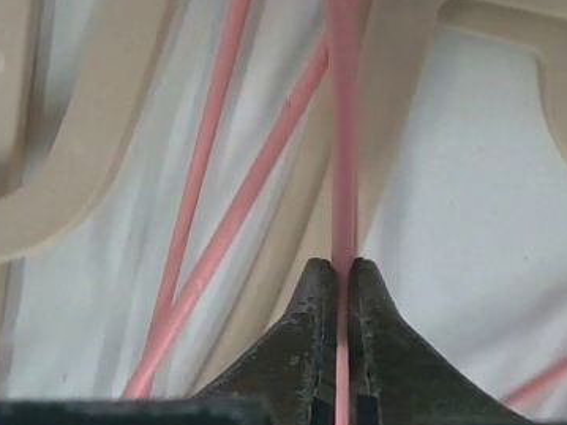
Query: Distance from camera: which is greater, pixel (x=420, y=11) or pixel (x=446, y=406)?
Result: pixel (x=420, y=11)
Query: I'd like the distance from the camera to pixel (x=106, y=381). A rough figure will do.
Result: around 20 centimetres
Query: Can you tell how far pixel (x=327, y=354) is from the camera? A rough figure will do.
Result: around 9 centimetres
